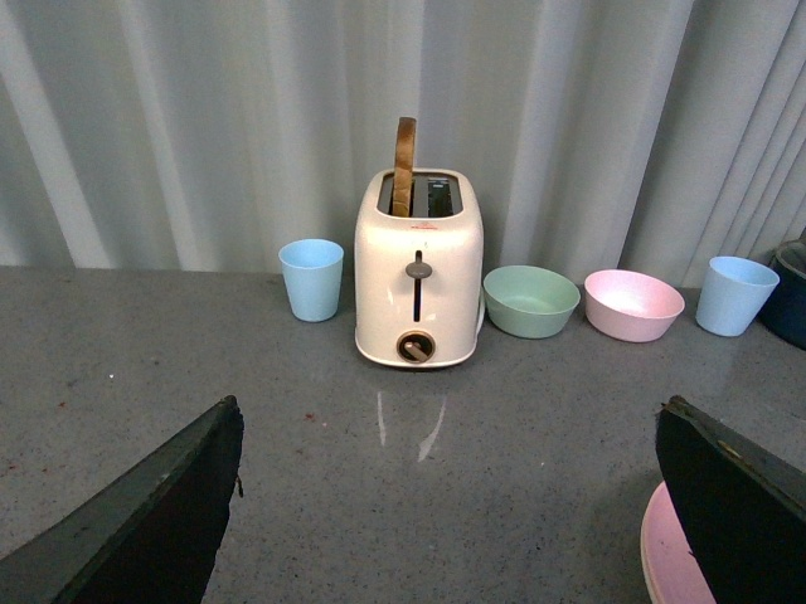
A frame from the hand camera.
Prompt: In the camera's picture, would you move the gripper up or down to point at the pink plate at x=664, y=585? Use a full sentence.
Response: Judging by the wrist camera, the tool tip reaches alignment with the pink plate at x=664, y=585 by moving down.

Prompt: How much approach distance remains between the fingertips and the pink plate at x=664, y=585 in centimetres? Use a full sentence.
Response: Moving straight along its axis, the tool tip reaches the level of the pink plate at x=664, y=585 after 12.1 centimeters.

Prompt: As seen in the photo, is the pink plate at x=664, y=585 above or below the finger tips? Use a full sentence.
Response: The pink plate at x=664, y=585 appears below the finger tips in the photo.

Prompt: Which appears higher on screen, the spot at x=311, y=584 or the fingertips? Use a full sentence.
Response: The fingertips are higher in the image.

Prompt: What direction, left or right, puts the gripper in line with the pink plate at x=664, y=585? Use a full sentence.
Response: To bring the tool in line with the pink plate at x=664, y=585, nudge it right.

